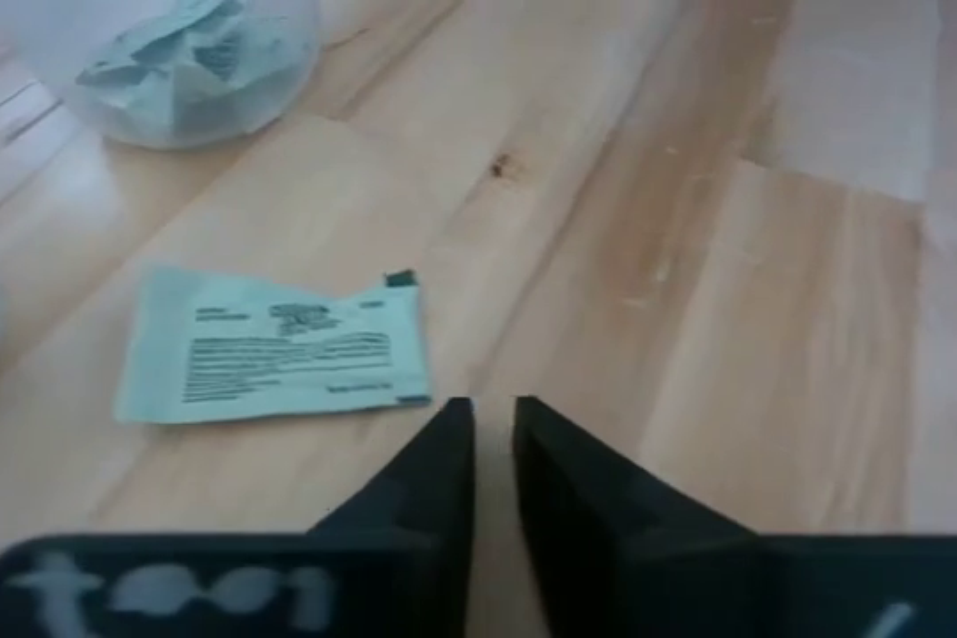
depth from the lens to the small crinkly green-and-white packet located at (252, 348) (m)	0.123
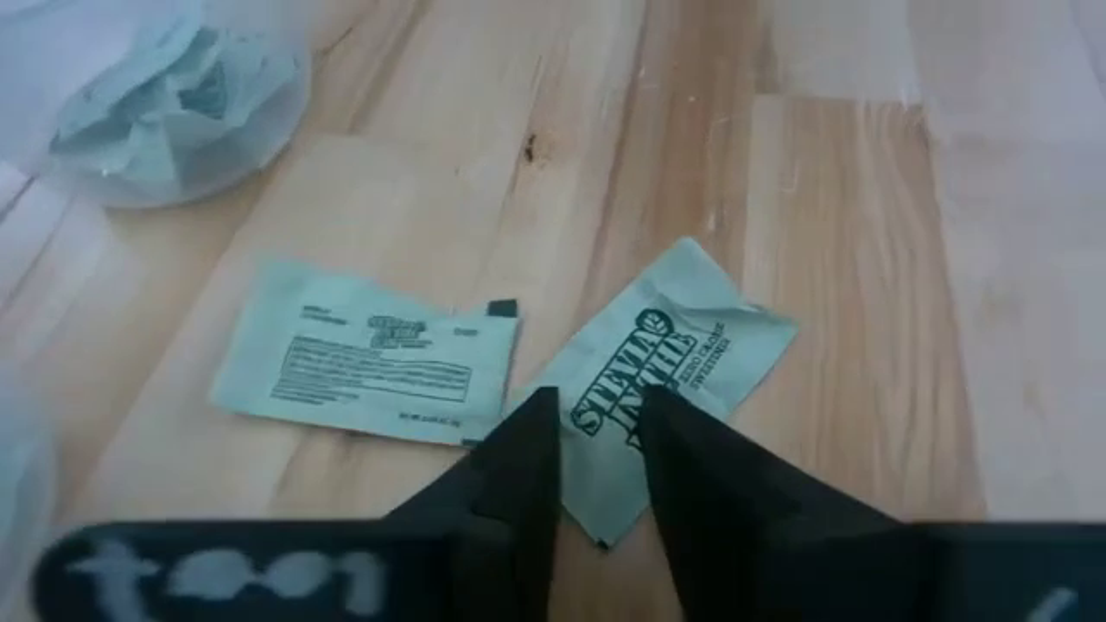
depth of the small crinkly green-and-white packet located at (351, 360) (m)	0.100
